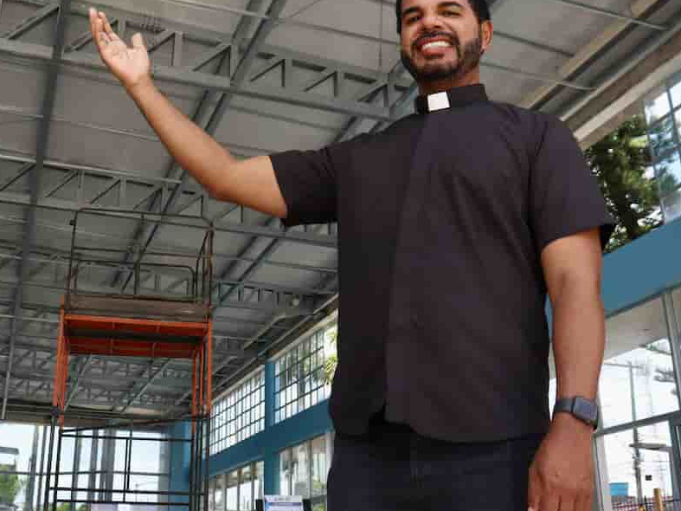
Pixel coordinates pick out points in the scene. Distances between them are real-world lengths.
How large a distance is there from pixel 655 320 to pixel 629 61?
2.98m

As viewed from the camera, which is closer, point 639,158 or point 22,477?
point 639,158

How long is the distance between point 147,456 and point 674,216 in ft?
72.2

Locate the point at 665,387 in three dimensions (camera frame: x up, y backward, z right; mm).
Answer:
(-1412, -9660, 3487)

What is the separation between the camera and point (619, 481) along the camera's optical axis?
406 inches

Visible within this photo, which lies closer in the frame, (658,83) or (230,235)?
(658,83)

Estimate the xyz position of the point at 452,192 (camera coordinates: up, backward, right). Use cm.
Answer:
(9, -131, 17)

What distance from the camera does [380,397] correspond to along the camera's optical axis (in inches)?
47.3

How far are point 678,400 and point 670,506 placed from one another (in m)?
1.19

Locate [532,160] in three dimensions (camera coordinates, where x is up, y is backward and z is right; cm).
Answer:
(14, -133, 29)

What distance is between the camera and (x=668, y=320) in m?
9.60

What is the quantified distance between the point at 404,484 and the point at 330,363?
1688 cm

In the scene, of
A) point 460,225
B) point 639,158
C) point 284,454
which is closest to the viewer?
point 460,225

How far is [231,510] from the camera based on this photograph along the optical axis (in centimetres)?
2333

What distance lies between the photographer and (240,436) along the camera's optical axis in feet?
78.5

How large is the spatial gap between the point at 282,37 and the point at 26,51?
286 cm

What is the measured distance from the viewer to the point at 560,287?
123 cm

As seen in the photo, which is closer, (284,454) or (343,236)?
(343,236)

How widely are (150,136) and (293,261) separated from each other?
5714mm

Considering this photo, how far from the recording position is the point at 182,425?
29451 millimetres

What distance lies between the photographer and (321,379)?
60.6ft

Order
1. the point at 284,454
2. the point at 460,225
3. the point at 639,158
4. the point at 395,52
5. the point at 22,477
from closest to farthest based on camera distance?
the point at 460,225
the point at 395,52
the point at 639,158
the point at 284,454
the point at 22,477

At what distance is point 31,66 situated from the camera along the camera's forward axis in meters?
10.5
